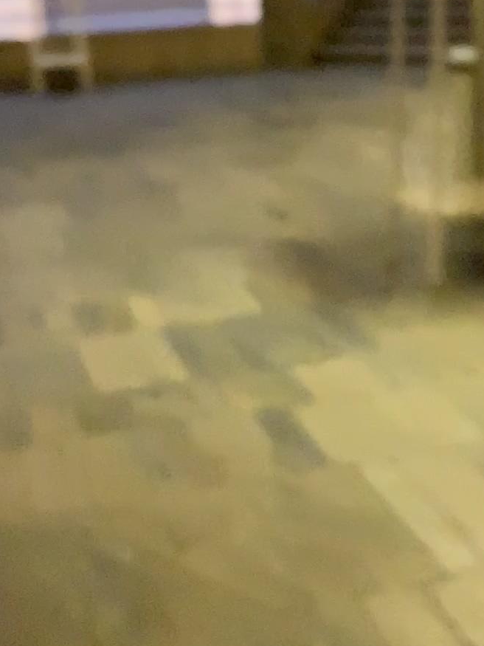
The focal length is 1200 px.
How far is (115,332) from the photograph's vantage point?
14.1 feet

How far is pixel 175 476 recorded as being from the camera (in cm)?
315

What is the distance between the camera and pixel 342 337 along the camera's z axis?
412 centimetres

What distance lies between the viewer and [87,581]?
2.67m

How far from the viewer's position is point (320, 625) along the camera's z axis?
245 centimetres

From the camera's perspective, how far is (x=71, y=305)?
4643mm

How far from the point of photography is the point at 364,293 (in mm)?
4568

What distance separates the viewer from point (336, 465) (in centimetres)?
316

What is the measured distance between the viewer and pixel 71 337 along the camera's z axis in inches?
168
